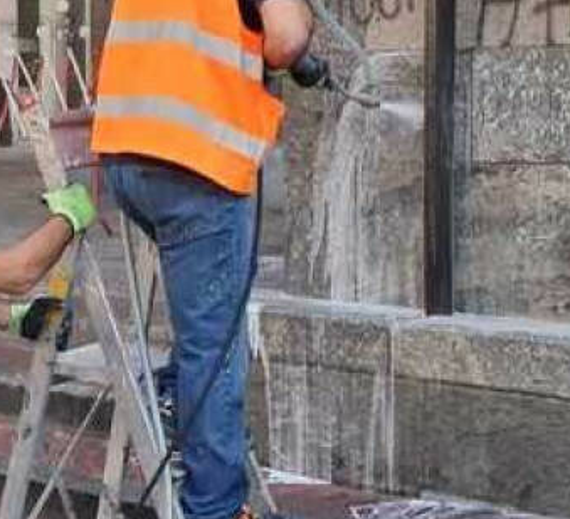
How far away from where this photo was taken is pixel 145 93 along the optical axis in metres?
3.80

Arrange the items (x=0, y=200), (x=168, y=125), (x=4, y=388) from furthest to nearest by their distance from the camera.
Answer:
(x=0, y=200) > (x=4, y=388) > (x=168, y=125)

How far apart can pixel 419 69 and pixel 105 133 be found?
1.90 m

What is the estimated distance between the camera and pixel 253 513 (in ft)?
13.1

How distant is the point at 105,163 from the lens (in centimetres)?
396

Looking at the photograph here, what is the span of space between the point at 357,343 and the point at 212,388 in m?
1.76

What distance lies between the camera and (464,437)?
210 inches

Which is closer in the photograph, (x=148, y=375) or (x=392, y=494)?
(x=148, y=375)

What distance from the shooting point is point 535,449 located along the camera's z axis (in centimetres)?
516

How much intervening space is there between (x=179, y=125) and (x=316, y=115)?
210cm

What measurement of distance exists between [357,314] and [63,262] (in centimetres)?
176

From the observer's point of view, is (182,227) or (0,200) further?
(0,200)

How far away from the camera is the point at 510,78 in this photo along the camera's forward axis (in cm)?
536

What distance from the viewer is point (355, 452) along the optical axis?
5.59 meters

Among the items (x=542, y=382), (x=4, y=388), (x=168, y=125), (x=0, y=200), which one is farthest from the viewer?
(x=0, y=200)

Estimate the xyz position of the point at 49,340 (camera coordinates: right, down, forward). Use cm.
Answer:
(-62, 21, 410)

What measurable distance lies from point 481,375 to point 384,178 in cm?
84

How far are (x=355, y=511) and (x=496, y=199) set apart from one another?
1177 mm

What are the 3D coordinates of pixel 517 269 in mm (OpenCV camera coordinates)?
(797, 35, 5444)

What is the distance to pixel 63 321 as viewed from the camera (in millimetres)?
4108

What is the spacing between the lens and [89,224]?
380cm

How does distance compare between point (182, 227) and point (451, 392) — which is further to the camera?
point (451, 392)

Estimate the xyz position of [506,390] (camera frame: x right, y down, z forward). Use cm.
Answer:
(73, 43, 521)
